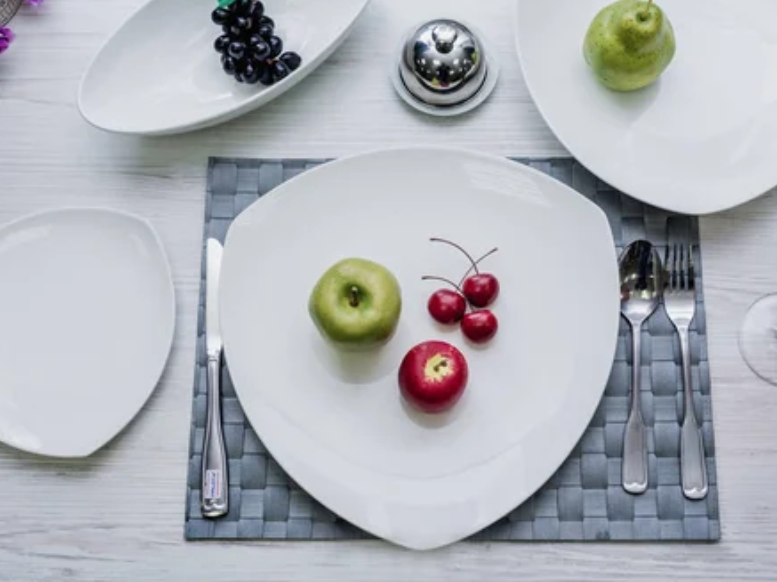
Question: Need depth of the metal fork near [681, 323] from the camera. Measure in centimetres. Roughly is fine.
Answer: The depth is 121 cm.

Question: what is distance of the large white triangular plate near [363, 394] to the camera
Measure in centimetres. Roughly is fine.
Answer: That's 119 cm.

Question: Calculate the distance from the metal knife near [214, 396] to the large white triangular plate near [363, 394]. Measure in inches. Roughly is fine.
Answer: Close to 5 in.

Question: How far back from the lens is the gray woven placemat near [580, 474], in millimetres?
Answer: Approximately 1186 mm.

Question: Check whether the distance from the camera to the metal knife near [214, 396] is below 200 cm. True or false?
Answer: true

